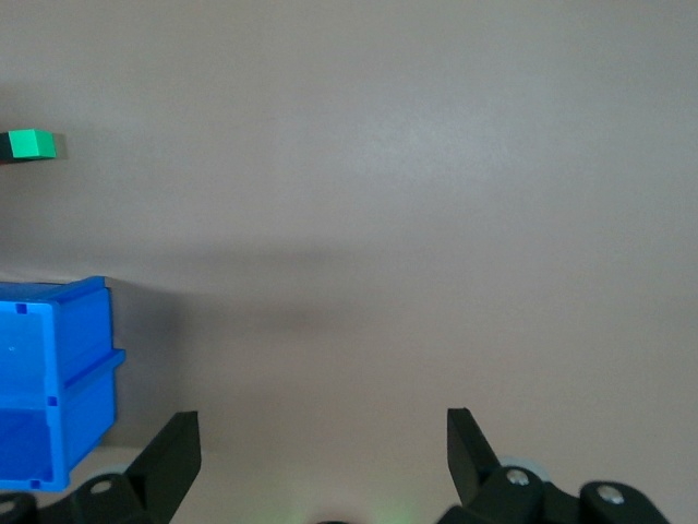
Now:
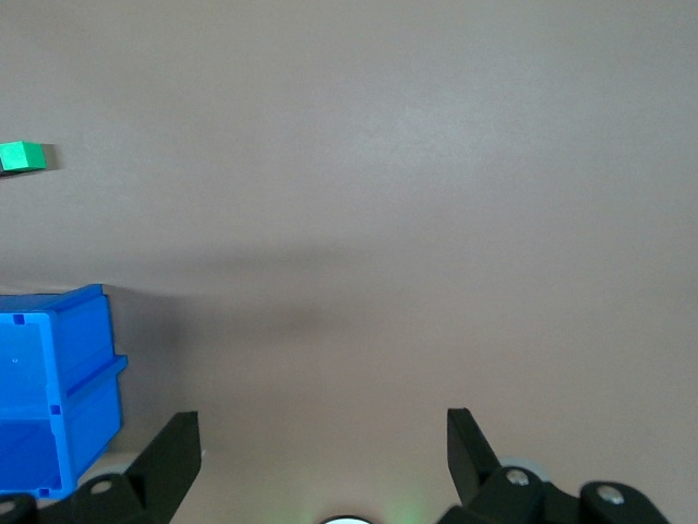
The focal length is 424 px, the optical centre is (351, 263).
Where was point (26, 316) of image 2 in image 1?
[29, 305]
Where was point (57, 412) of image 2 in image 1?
[53, 403]
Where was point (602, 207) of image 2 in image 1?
[607, 228]
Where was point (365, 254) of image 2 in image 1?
[370, 262]
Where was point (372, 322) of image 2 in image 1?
[373, 329]
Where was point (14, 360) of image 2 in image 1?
[11, 348]
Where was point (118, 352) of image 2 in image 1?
[116, 345]
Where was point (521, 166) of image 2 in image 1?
[530, 183]
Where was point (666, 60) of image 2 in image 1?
[677, 88]
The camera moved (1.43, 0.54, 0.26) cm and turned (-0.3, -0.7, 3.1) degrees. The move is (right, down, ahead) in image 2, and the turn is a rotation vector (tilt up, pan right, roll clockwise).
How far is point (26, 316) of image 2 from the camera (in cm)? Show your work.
In image 1: (29, 305)
Lens distortion: small
Without the rotation = (29, 305) rotated by (0.3, 0.7, -3.1) degrees = (40, 319)
Shift in x = 40 - 26 = 14 px
Pixels from centre = 40 - 351 = -311 px
Depth = (focal length × move right - pixels from centre × move ahead) / shift = (424 × 1.43 - (-311) × 0.26) / 14 = (606.32 - (-80.86)) / 14 = 687.18 / 14 = 49.1 cm
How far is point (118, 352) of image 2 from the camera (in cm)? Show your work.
In image 1: (116, 345)
Lens distortion: small
Without the rotation = (116, 345) rotated by (0.3, 0.7, -3.1) degrees = (128, 355)
Shift in x = 128 - 118 = 10 px
Pixels from centre = 128 - 351 = -223 px
Depth = (focal length × move right - pixels from centre × move ahead) / shift = (424 × 1.43 - (-223) × 0.26) / 10 = (606.32 - (-57.98)) / 10 = 664.3 / 10 = 66.4 cm
